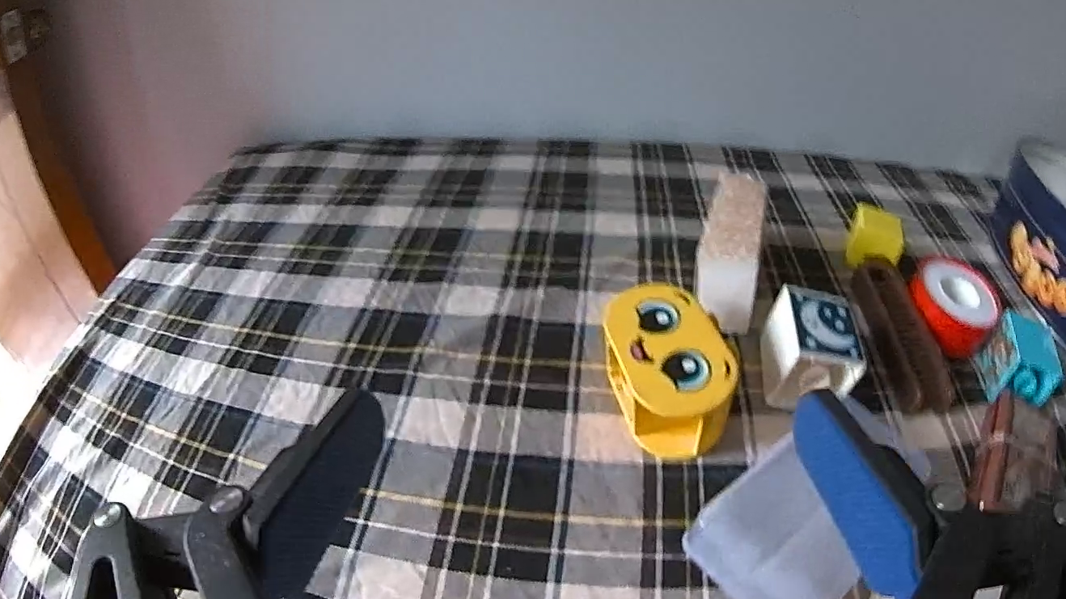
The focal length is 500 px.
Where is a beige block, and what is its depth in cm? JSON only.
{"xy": [733, 238], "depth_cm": 20.1}
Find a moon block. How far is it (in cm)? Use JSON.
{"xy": [814, 348], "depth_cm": 16.3}
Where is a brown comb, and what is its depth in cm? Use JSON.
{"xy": [903, 339], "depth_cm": 19.0}
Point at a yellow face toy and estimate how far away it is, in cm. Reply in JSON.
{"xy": [670, 372], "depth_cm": 15.8}
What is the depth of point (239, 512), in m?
0.056
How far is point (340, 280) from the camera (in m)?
0.237
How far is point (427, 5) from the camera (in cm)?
31.4
